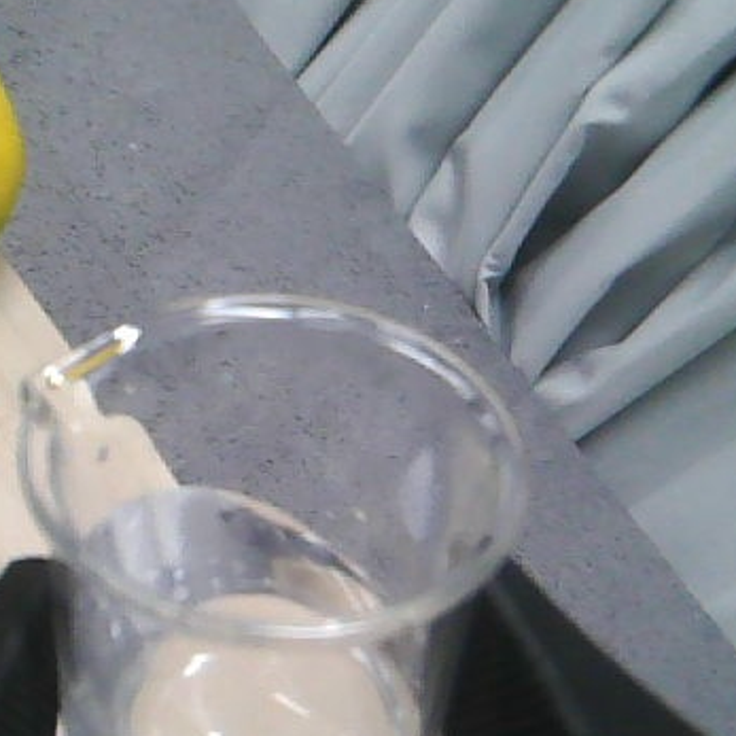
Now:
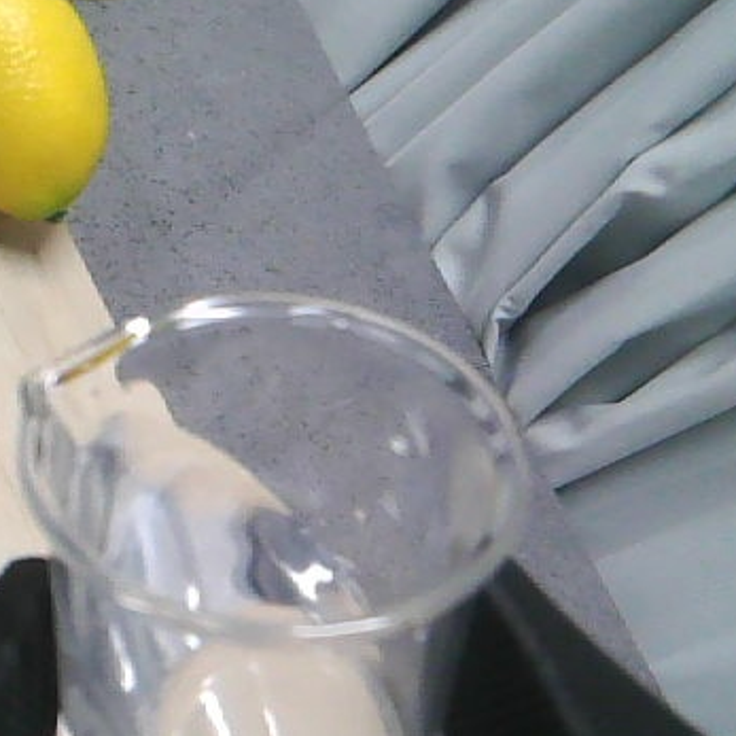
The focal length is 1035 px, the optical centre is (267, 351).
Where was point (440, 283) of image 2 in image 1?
[421, 252]
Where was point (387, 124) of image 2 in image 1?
[338, 101]
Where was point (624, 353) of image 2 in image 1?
[619, 288]
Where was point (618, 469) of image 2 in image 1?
[636, 408]
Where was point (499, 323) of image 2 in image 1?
[487, 282]
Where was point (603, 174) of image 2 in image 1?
[562, 110]
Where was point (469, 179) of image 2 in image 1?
[432, 141]
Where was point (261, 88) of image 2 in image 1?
[202, 87]
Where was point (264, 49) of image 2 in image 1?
[199, 48]
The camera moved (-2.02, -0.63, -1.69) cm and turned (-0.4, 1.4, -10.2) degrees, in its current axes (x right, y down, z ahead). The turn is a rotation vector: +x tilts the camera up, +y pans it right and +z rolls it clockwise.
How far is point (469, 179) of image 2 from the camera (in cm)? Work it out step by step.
In image 1: (432, 141)
Lens distortion: small
Corrected for the turn = (432, 141) rotated by (0.4, -1.4, 10.2) degrees = (442, 165)
Shift in x = 442 - 469 = -27 px
Pixels from centre = 442 - 267 = 175 px
Depth = (focal length * move right - pixels from centre * move ahead) / shift = (1035 * (-2.02) - 175 * (-1.69)) / (-27) = (-2090.7 - (-295.75)) / (-27) = -1794.95 / (-27) = 66.5 cm
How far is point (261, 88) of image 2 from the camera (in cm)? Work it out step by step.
In image 1: (202, 87)
Lens distortion: small
Corrected for the turn = (202, 87) rotated by (0.4, -1.4, 10.2) degrees = (225, 69)
Shift in x = 225 - 261 = -36 px
Pixels from centre = 225 - 267 = -42 px
Depth = (focal length * move right - pixels from centre * move ahead) / shift = (1035 * (-2.02) - (-42) * (-1.69)) / (-36) = (-2090.7 - 70.98) / (-36) = -2161.68 / (-36) = 60.0 cm
